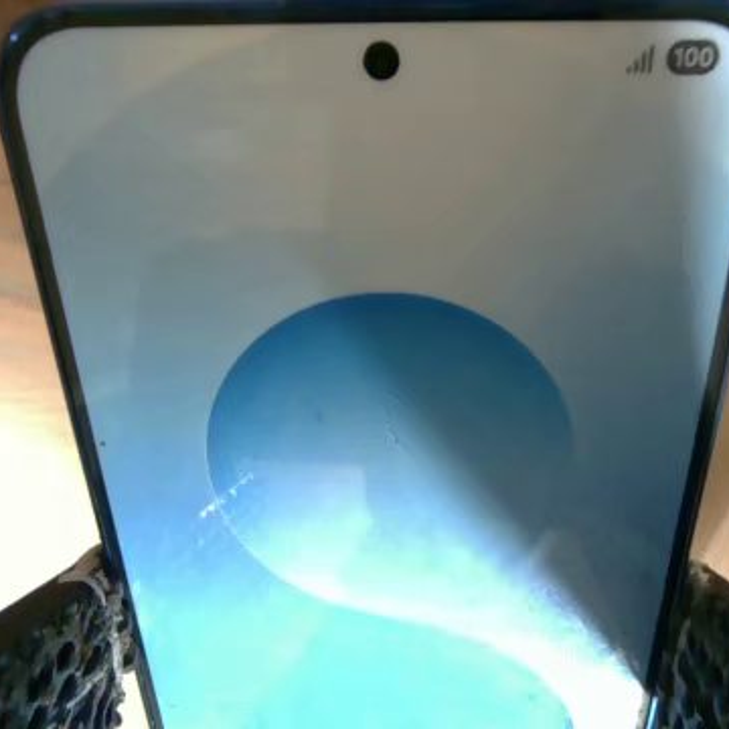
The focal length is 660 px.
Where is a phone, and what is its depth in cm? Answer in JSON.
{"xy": [391, 213], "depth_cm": 6.6}
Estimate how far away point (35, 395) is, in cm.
18.7
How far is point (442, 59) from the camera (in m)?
0.060
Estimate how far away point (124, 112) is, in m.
0.063
